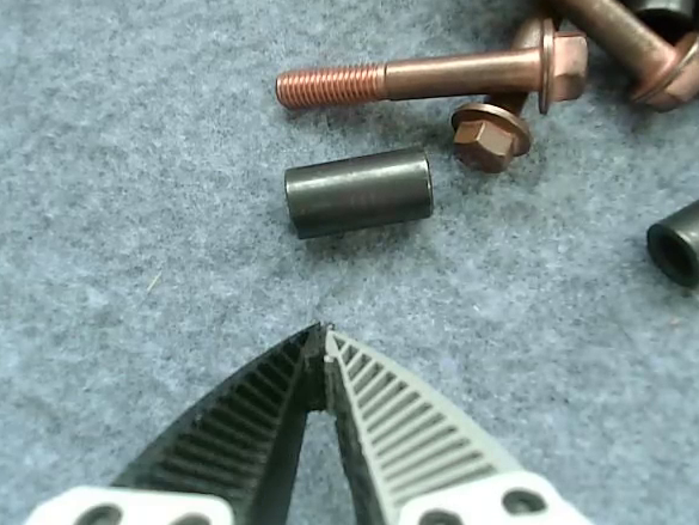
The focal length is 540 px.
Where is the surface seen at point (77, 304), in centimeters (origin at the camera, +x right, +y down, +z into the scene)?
(-7.1, 1.1, 14.3)

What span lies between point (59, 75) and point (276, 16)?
0.204 ft

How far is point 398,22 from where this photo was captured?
0.146 meters

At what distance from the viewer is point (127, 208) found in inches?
5.70

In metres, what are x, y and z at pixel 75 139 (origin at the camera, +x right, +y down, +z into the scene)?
(-0.074, -0.033, 0.148)

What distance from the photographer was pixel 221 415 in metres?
0.099

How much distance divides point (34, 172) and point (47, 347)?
0.047 metres

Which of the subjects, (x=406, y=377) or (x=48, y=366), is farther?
(x=48, y=366)

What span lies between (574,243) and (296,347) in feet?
0.247

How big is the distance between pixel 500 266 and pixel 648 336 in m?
0.040

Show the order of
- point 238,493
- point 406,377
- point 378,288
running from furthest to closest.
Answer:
point 378,288 > point 406,377 > point 238,493

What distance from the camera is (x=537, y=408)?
13.4 centimetres

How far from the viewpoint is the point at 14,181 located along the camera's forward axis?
147 mm

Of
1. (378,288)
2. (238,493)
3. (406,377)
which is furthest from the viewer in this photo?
(378,288)

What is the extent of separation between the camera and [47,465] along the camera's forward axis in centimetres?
13.9

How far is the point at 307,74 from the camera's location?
0.138 meters

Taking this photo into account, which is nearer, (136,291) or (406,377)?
(406,377)

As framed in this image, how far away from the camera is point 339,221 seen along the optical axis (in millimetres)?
129

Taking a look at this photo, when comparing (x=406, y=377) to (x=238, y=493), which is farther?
(x=406, y=377)

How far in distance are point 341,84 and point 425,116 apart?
2.5 centimetres

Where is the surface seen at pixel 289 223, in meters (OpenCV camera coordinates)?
(-0.016, -0.010, 0.142)

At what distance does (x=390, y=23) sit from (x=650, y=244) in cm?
8.9

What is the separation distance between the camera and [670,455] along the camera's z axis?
131mm
